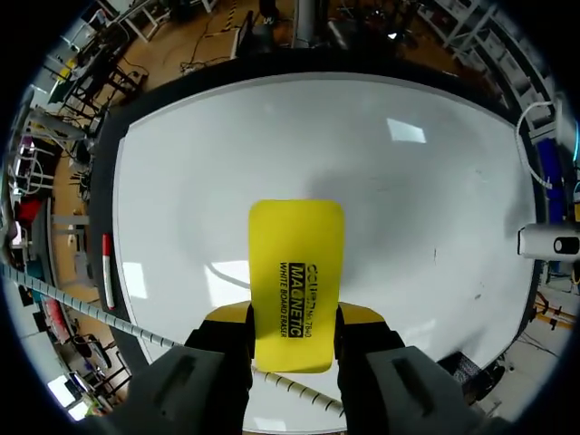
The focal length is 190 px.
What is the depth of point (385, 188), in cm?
18.6
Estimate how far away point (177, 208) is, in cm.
19.6
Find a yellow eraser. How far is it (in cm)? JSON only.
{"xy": [296, 236], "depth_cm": 9.9}
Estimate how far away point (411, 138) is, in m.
0.185
